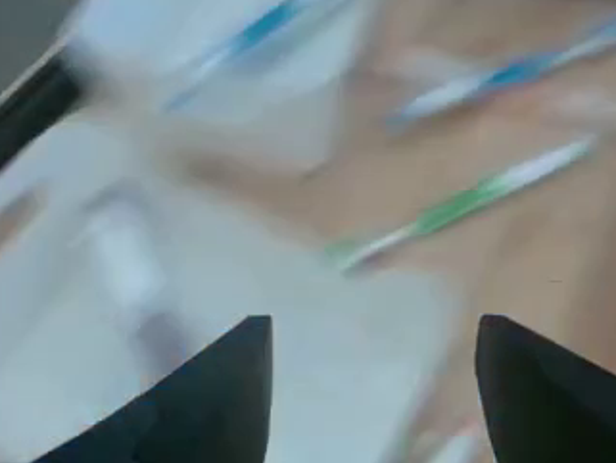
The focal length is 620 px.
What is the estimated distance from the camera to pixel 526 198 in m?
0.349

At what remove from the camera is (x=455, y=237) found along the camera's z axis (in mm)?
337

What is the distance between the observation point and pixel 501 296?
319 mm

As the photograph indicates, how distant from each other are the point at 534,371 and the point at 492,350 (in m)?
0.015

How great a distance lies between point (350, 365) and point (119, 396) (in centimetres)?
11.0

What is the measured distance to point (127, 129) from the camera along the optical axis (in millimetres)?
353

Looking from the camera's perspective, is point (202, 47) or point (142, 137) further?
point (202, 47)

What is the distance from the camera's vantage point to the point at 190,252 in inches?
13.13

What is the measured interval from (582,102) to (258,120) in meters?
0.201

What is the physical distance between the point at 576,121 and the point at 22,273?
0.322 m

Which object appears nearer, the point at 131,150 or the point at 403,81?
the point at 131,150

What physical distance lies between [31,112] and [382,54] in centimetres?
22.1

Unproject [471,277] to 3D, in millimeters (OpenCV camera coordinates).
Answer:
(86, 24, 325)

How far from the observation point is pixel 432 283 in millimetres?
324

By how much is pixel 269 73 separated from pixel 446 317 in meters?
0.184

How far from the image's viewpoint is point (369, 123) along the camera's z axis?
38.0cm

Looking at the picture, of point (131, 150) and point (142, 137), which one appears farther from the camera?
point (142, 137)

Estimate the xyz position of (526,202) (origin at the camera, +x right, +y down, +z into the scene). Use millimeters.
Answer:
(124, -16, 348)

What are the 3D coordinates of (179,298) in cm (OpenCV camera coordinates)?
(-6.5, 3.4, 31.9)

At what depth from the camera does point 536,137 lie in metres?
0.370

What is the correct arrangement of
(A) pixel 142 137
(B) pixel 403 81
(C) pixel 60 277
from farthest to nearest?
(B) pixel 403 81 → (A) pixel 142 137 → (C) pixel 60 277

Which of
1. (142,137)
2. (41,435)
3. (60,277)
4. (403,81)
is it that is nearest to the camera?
(41,435)

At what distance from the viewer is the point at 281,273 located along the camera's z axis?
1.076 feet
